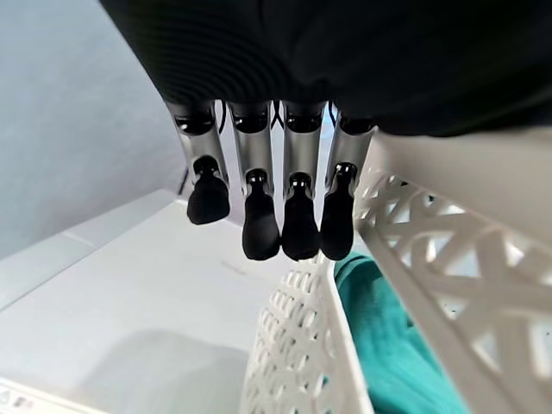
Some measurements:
Measured in 3D, the distance from the spot at <67, 102> to the spot at <435, 65> is 553 mm.
The spot at <392, 191> sits 107 mm from the camera.
In the depth comparison of the spot at <412, 154> and the spot at <416, 15>, the closer one is the spot at <416, 15>.
The vector from the spot at <294, 152> to the spot at <442, 160> has a length of 58 mm.
Measured in 3D, the distance from the spot at <416, 15> to the spot at <412, 154> is 53 mm.
The picture puts the spot at <67, 102> at a depth of 429 mm.
From the viewpoint, the spot at <294, 152> is farther than the spot at <435, 65> by approximately 66 mm.
The distance between the lens and the spot at <442, 160> is 75 mm.
